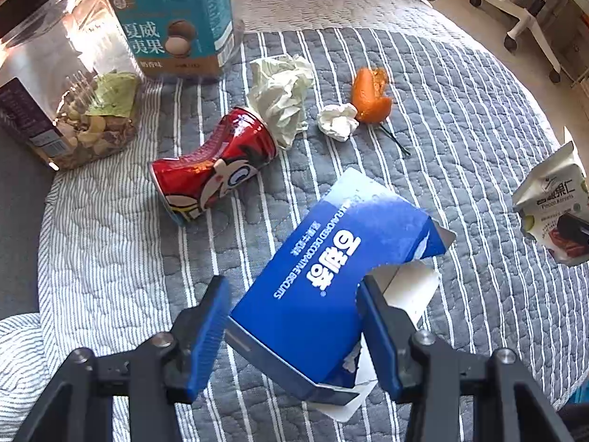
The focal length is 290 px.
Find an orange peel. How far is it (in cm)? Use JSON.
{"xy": [371, 95], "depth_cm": 24.3}
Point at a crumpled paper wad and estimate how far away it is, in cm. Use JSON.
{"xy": [280, 95], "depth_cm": 17.1}
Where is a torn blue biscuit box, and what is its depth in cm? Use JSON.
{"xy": [333, 272], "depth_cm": 11.3}
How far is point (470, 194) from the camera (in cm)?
24.4
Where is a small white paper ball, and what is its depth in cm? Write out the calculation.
Location: (338, 121)
Opposite edges: (317, 125), (357, 121)
Size in the image = √((357 - 317)² + (125 - 121)²) = 40 px
Real size ≈ 3.4 cm
Depth = focal length · real size / size in the image = 290 · 3.4 / 40 = 24.6 cm
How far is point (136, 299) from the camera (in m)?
0.18
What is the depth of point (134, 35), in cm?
18.4
